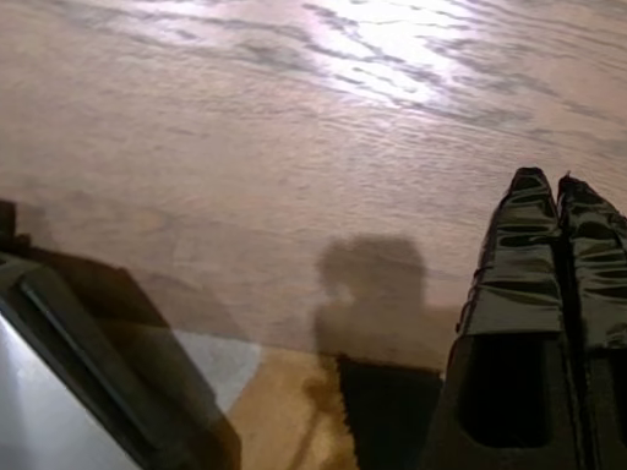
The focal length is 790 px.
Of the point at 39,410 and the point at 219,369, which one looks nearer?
the point at 39,410

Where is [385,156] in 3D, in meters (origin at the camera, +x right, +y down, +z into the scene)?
(0.062, -0.066, 0.663)

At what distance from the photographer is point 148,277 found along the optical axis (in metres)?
0.697

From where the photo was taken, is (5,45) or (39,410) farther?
(5,45)

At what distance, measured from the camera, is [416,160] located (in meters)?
0.661

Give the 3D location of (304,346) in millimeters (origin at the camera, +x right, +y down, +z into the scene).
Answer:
(-5, 96, 690)

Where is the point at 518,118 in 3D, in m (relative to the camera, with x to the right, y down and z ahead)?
(0.172, -0.099, 0.647)

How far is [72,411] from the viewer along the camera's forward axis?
0.461m

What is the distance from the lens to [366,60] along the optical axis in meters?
0.654

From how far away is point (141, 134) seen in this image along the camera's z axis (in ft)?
2.243

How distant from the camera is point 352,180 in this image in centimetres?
66.9

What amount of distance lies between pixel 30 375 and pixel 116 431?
2.19 inches

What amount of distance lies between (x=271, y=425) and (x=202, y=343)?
0.299ft

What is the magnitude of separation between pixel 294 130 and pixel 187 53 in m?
0.103

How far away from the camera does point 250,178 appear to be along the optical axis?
67.8 centimetres

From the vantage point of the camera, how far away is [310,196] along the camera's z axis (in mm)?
675

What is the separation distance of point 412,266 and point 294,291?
0.101 metres

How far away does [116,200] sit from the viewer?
693 millimetres

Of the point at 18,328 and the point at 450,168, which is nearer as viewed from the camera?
the point at 18,328

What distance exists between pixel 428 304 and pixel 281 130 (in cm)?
19.0

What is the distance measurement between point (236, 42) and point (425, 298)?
0.261 meters
